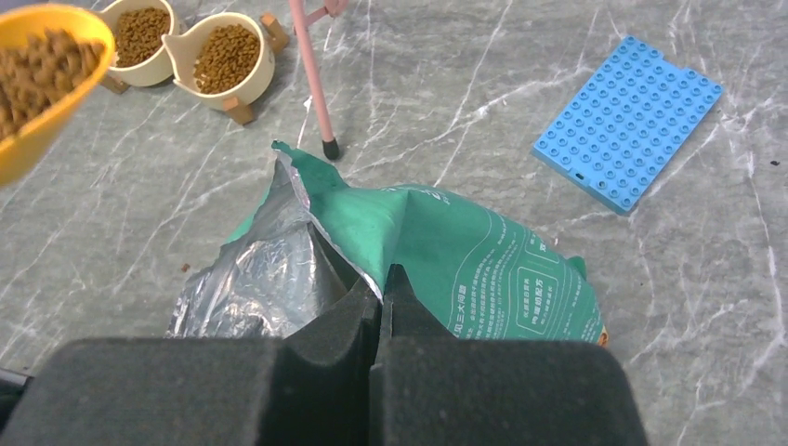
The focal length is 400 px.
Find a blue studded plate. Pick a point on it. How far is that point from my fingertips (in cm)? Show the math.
Where the fingertips would meet: pixel (385, 271), depth ≈ 14.9 cm
Blue studded plate: pixel (627, 121), depth ≈ 46.6 cm
Ahead = object depth - fingertip depth = 46.6 - 14.9 = 31.7 cm
Right of the fingertips ≈ 26.9 cm
Down from the fingertips ≈ -13.5 cm
Straight-line distance = sqrt(ahead^2 + right^2 + down^2) = sqrt(31.7^2 + 26.9^2 + (-13.5)^2) = 43.7 cm
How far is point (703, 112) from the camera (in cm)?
45.6
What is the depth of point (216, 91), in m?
0.537
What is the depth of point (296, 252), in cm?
14.0
